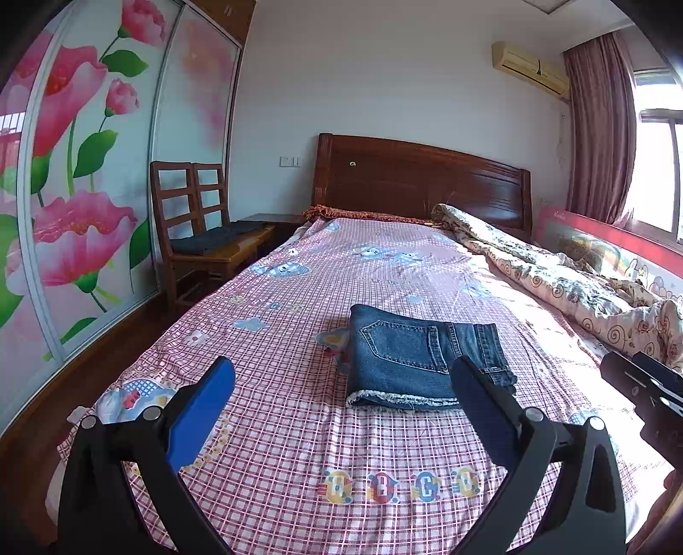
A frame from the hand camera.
The crumpled floral quilt at column 555, row 273 — depth?
A. 0.783 meters
B. 1.702 meters
A
Measure the pink checked bed sheet at column 298, row 448 to the crumpled floral quilt at column 555, row 273, straight line.
A. 1.065 meters
B. 2.189 meters
A
What depth does the camera see the point at column 149, row 335 at?
A. 0.294 meters
B. 0.574 meters
C. 1.120 meters
C
Let me know the depth of the wooden chair at column 200, row 230.
A. 0.840 meters
B. 1.275 meters
B
